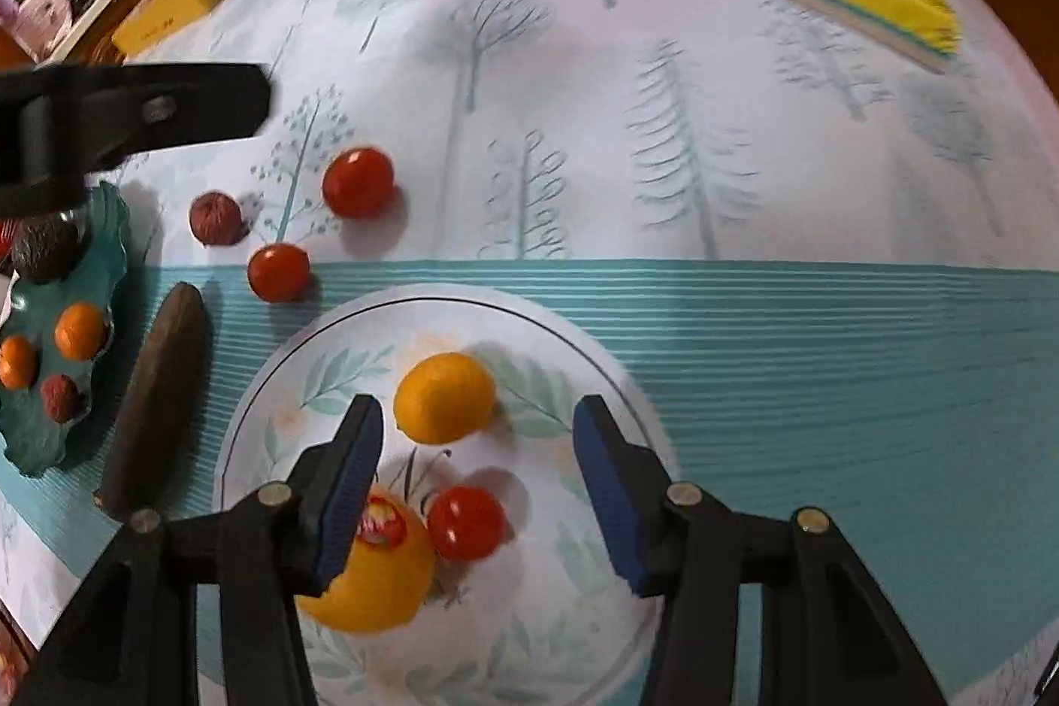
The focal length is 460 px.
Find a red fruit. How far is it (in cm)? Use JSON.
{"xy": [356, 183], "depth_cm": 19.5}
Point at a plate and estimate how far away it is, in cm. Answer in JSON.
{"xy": [515, 648], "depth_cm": 12.7}
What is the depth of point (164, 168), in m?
0.284
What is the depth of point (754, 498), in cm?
12.9
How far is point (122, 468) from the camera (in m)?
0.161
